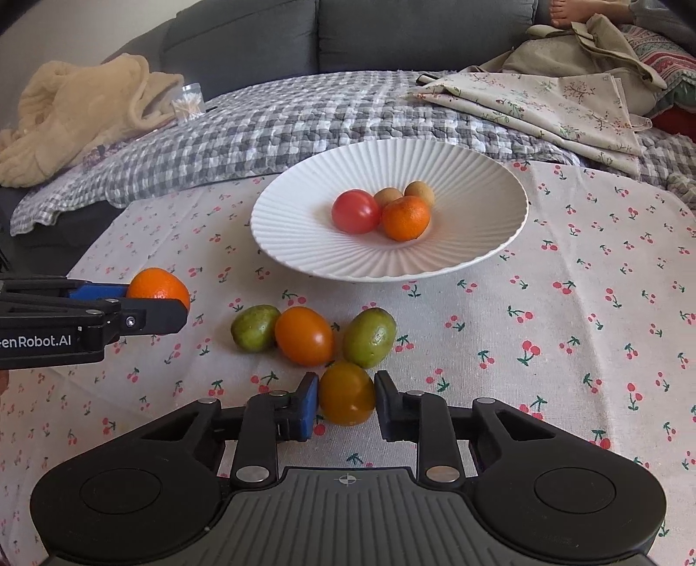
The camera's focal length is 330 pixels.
Which direction, left or right as seen by the camera, moves the small mandarin near (406, 218) horizontally farther from the green fruit near (255, 328)?

right

In standard pixel coordinates, does the green fruit near (255, 328) have a larger x-coordinate than the small mandarin near (406, 218)?

no

First claim: the yellow-orange tomato near (347, 393) is closer to the camera than the small mandarin near (406, 218). Second claim: the small mandarin near (406, 218) is closer to the camera than the yellow-orange tomato near (347, 393). Which should be rejected, the second claim or the first claim?

the second claim

A scan reads the image's pixels row by row starting from the bottom. Which does it reach first, the small mandarin near (406, 218) or the green fruit near (255, 328)?

the green fruit

